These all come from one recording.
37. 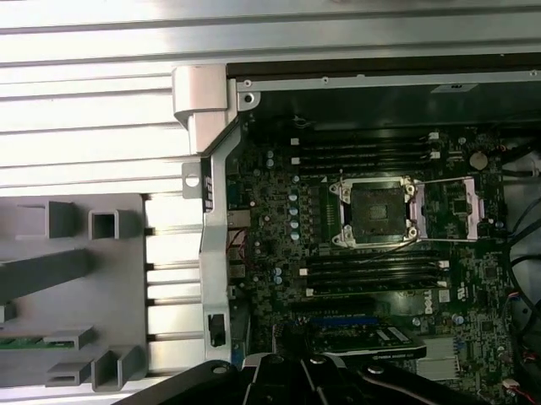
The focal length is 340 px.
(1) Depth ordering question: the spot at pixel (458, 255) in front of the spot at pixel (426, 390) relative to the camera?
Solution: no
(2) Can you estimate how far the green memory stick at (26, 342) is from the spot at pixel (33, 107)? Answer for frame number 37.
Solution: 10.2 inches
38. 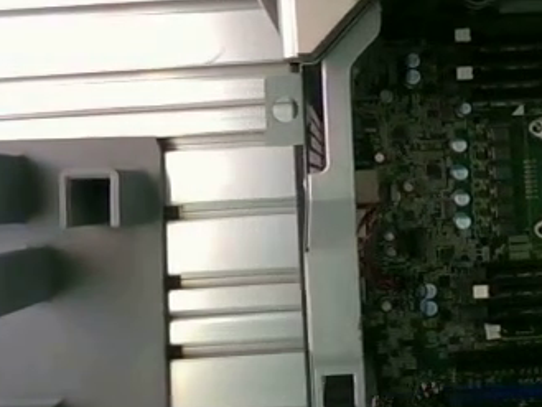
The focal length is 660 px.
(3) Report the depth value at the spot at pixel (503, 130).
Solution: 13.2 inches
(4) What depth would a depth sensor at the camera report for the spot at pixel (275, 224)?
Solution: 14.9 inches
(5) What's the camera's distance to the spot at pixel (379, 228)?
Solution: 13.8 inches
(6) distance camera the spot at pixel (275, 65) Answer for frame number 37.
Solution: 8.3 inches
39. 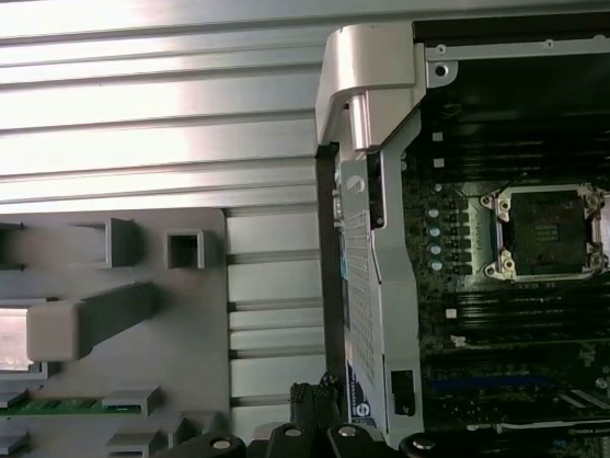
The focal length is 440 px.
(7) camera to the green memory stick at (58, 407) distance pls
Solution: 13.0 inches
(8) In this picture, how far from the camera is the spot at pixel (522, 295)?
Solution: 13.7 inches
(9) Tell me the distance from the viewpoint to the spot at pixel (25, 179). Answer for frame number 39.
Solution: 14.3 inches
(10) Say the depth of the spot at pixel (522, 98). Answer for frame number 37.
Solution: 10.4 inches
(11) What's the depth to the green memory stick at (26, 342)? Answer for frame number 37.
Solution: 13.7 inches
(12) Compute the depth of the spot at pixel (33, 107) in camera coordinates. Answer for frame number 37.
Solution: 14.9 inches
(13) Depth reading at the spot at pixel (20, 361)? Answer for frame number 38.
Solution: 15.6 inches
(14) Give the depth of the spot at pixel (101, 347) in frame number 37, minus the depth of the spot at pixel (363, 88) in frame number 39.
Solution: 6.5 inches
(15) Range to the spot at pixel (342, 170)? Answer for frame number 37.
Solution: 14.2 inches
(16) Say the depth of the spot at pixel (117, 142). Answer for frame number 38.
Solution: 15.2 inches
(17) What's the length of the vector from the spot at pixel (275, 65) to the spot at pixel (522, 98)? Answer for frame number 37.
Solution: 8.1 inches
